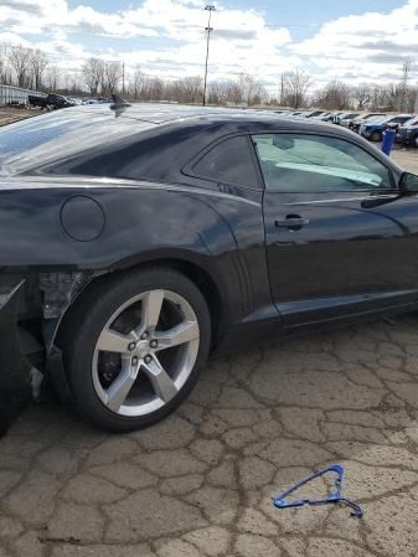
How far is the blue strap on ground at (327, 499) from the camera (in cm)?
252.1
